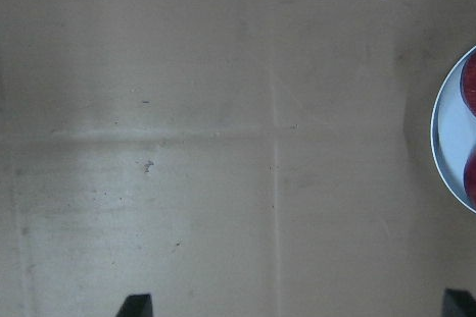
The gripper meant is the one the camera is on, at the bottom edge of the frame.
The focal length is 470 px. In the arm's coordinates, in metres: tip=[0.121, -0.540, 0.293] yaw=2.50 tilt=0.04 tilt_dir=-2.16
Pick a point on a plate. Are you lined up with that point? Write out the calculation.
Plate: at (446, 144)
Going straight down, the gripper lands at: (275, 174)
Error right in the image ~ 0.159 m
Error up in the image ~ 0.026 m
Image right, in the arm's axes = (cos(yaw), sin(yaw)) = (cos(2.50), sin(2.50)) = (-0.801, 0.598)
Image up, in the arm's axes = (-sin(yaw), cos(yaw)) = (-0.598, -0.801)
Move = error right * image right + error up * image up = 0.159 * (-0.801, 0.598) + 0.026 * (-0.598, -0.801) = (-0.143, 0.074) m
Goal = tip + move = (0.121, -0.540) + (-0.143, 0.074) = (-0.022, -0.466) m
Distance to move = sqrt((-0.143)**2 + 0.074**2) = 0.161 m
Lined up (within 0.02 m)? 0.161 >= 0.02, so no
